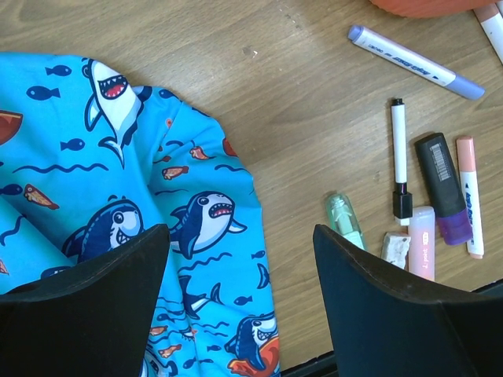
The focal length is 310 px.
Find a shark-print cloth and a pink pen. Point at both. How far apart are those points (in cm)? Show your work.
Shark-print cloth: pixel (107, 159), depth ≈ 21.6 cm
Pink pen: pixel (421, 228), depth ≈ 27.8 cm
Gap in the image plane ≈ 26.2 cm
Depth gap = 27.8 - 21.6 = 6.2 cm
Total distance = √(gap in the image plane² + depth gap²) = √(26.2² + 6.2²) = 26.9 cm
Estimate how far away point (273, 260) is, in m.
0.290
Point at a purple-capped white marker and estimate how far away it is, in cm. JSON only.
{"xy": [365, 38], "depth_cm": 22.9}
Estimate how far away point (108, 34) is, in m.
0.224
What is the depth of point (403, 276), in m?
0.084
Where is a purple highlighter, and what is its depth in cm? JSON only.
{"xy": [432, 149], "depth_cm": 25.8}
